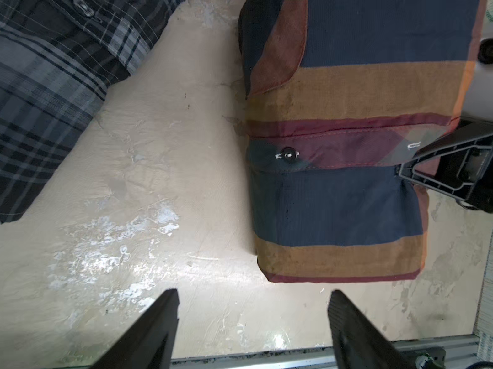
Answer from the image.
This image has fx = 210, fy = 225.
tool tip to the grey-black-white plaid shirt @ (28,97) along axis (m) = 0.086
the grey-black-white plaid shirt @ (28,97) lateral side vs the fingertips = left
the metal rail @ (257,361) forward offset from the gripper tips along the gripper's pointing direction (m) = 0.089
